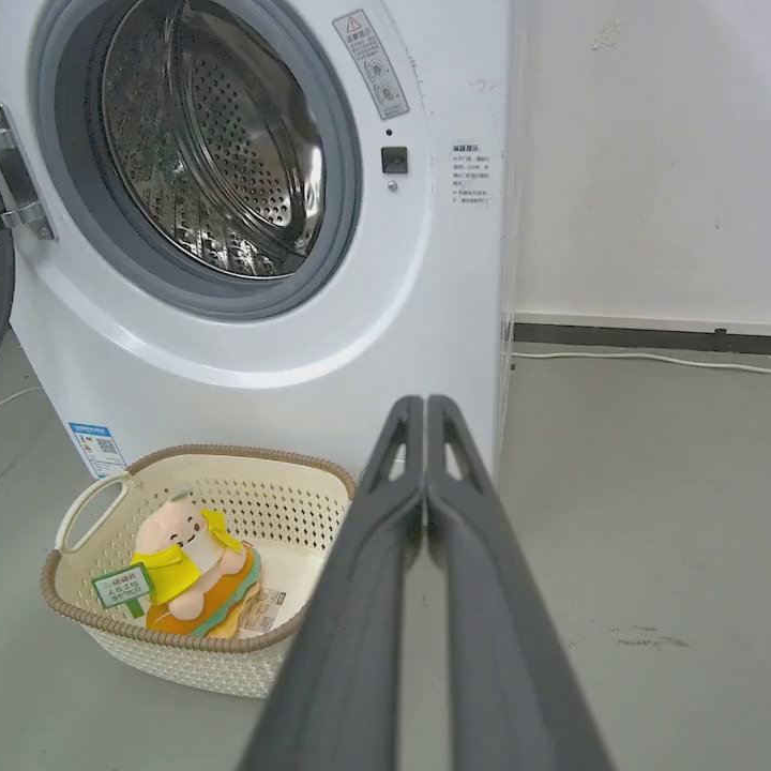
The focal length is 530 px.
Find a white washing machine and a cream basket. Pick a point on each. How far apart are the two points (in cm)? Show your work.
White washing machine: at (35, 199), depth: about 56.6 cm
Cream basket: at (278, 494), depth: about 66.4 cm
Offset across the image: about 41.0 cm
Depth offset = 66.4 - 56.6 = 9.8 cm
Straight-line distance = sqrt(offset across the image^2 + depth offset^2) = sqrt(41.0^2 + 9.8^2) = 42.2 cm
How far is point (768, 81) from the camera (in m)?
0.77
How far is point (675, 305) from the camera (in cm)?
99.0
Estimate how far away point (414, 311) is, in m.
0.52
